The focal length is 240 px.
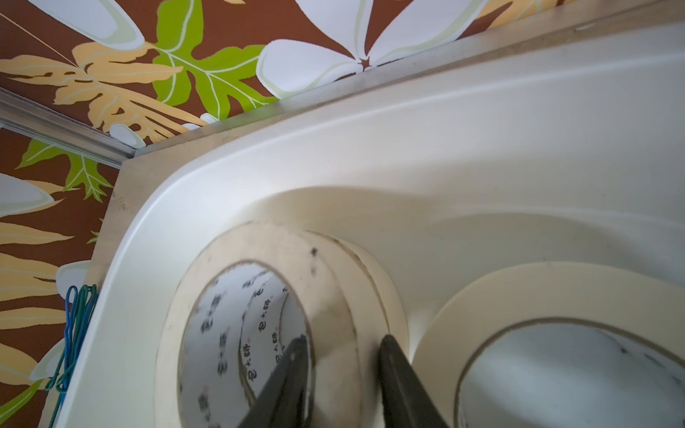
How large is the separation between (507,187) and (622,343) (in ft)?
0.250

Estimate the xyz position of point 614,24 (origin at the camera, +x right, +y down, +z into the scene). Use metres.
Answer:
(0.174, -0.112, 0.152)

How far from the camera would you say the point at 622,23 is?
0.490 feet

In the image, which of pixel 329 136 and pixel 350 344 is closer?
pixel 350 344

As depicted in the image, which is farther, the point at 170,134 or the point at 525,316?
the point at 170,134

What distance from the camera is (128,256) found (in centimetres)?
14.3

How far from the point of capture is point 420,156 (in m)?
0.098

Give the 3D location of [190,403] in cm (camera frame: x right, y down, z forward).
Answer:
(-6.4, 7.6, 10.3)

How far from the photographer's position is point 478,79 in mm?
70

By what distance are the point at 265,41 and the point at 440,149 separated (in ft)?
0.693

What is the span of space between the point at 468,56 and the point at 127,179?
0.484m

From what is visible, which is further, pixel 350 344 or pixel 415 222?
pixel 415 222

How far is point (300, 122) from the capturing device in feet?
0.328

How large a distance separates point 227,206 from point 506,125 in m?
0.140

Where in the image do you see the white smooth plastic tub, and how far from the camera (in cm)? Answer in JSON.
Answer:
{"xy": [333, 147], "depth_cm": 10.2}

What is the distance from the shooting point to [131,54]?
25.1cm

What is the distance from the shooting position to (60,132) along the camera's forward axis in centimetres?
36.5

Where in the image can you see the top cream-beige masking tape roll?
(333, 281)

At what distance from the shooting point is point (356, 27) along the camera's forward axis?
203mm
